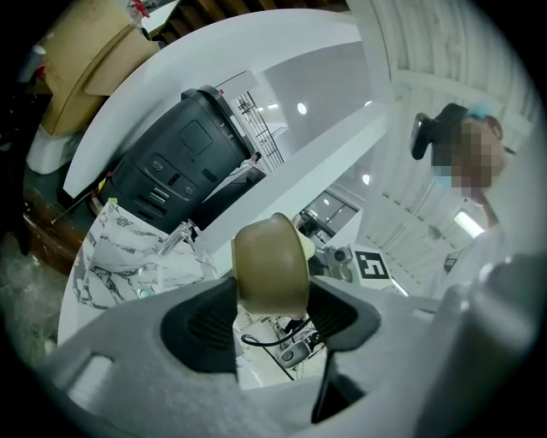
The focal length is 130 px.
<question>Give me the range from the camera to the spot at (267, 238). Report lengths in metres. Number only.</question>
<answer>0.11</answer>
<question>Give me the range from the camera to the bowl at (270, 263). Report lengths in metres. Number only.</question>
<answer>0.10</answer>
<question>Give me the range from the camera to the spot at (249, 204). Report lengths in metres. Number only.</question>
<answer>0.73</answer>
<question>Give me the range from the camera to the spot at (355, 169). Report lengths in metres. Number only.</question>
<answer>4.49</answer>
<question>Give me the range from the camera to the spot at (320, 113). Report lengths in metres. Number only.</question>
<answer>3.62</answer>
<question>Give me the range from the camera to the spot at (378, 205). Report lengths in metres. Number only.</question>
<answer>2.02</answer>
